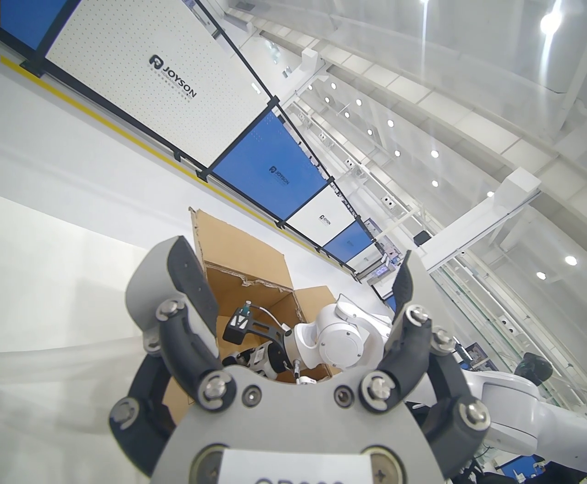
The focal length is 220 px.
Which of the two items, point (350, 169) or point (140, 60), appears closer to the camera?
point (140, 60)

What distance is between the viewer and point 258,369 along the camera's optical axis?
389 millimetres

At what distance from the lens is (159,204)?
165.3 cm

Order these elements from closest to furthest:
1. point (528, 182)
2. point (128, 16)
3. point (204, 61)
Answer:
point (128, 16)
point (204, 61)
point (528, 182)

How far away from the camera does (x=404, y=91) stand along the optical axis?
735.6cm

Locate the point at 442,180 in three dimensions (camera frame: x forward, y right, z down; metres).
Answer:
(7.898, 5.266, -2.288)

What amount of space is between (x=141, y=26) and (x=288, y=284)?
2.15 metres

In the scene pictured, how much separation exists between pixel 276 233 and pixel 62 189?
2.48m

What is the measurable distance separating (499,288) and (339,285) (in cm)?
705.9

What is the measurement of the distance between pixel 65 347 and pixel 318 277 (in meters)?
3.62

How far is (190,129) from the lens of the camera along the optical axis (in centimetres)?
207.7

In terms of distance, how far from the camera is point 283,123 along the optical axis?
7.923 feet

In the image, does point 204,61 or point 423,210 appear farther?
point 423,210

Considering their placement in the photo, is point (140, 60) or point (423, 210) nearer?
point (140, 60)

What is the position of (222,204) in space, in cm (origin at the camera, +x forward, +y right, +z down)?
(251.3, -87.6, -44.4)

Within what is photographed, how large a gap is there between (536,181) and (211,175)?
7.46 metres

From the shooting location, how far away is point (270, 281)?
534 mm

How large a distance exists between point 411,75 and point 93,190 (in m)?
9.60

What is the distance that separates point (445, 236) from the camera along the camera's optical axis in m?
6.39

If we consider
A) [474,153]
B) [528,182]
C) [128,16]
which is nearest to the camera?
[128,16]

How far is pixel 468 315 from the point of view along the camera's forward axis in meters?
7.77

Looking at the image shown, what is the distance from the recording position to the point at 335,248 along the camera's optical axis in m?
5.08

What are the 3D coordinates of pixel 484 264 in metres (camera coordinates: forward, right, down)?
(7.701, 6.774, 0.796)
